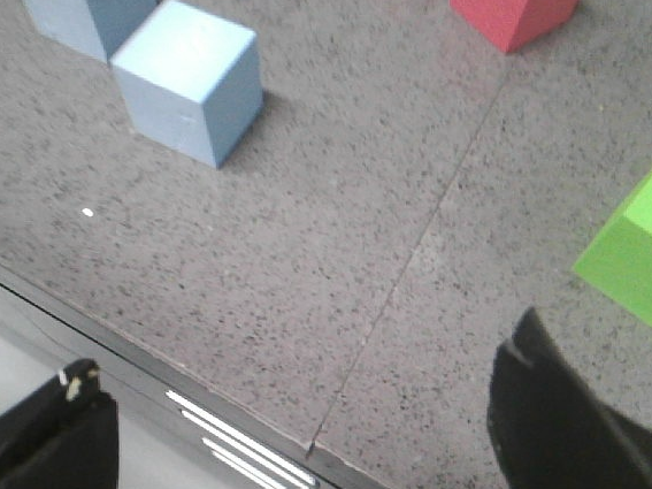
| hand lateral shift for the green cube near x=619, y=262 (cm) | right: 16 |
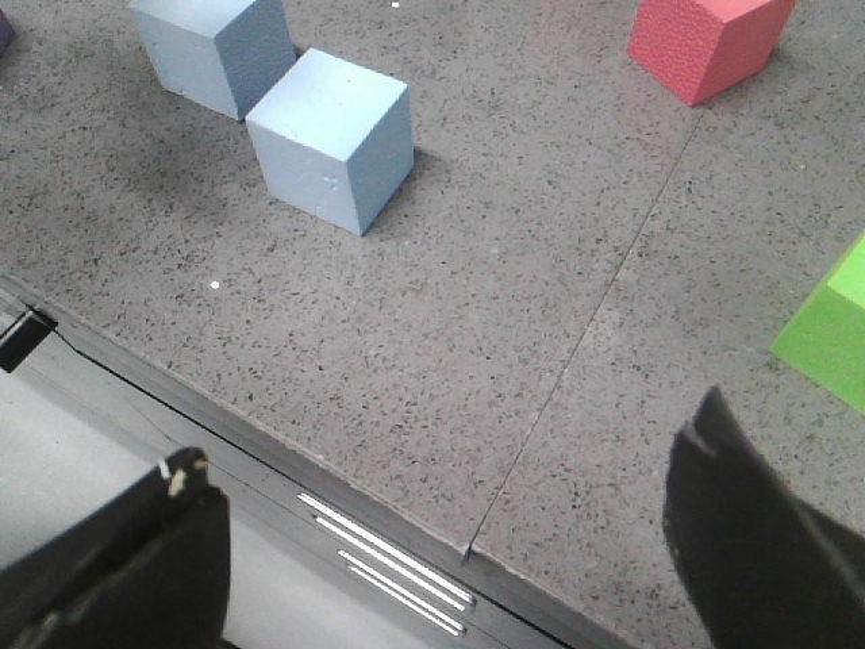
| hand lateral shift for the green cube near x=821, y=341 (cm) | right: 17 |
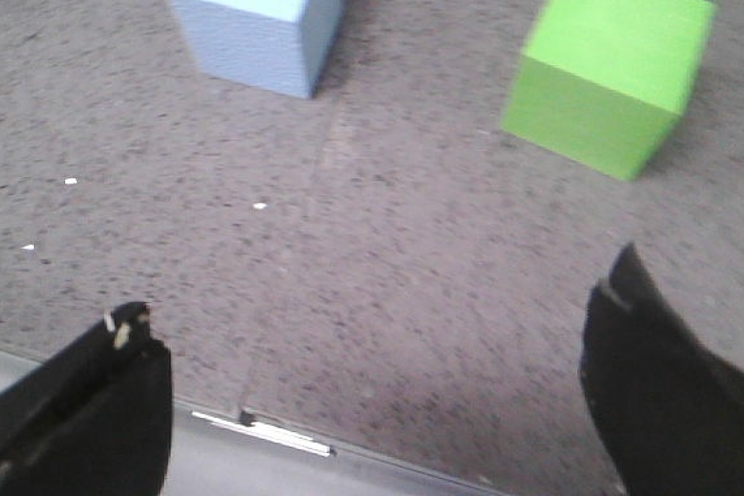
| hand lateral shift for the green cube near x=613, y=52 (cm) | right: 10 |
